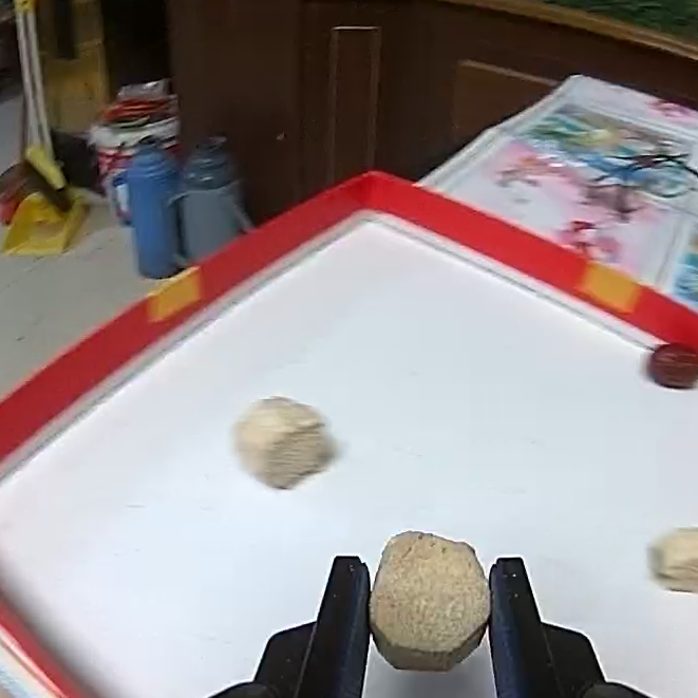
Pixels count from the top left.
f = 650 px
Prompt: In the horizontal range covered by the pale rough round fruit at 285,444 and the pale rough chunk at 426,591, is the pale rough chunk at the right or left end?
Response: Right.

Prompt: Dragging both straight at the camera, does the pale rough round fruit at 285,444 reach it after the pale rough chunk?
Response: Yes.

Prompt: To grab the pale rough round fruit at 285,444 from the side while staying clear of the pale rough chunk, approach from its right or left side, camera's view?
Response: Left.

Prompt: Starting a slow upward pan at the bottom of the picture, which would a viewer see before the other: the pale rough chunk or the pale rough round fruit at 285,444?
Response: The pale rough chunk.

